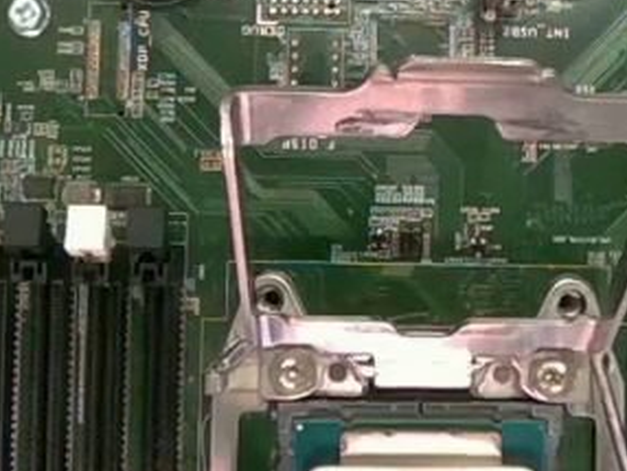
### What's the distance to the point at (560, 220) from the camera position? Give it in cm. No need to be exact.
16 cm, roughly.

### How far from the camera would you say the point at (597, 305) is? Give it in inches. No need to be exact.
Maybe 6 in.

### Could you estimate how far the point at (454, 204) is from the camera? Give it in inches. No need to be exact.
It's about 6 in away.

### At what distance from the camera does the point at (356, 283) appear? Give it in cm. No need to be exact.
About 16 cm from the camera.

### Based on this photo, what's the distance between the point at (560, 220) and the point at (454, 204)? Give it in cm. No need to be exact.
Best guess: 2 cm.

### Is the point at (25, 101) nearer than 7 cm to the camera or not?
No.

